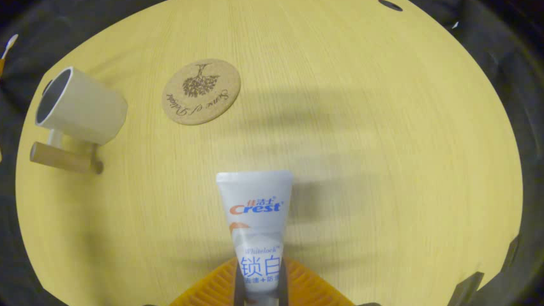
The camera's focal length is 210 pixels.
Prompt: Depth estimate for the spot at pixel (348, 282), please. Answer in cm. Format: JSON
Response: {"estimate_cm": 14.5}

Prompt: Depth estimate for the spot at pixel (101, 126), please. Answer in cm. Format: JSON
Response: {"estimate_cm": 16.6}

Prompt: Depth estimate for the spot at pixel (370, 76), please. Answer in cm. Format: JSON
Response: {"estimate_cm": 20.0}

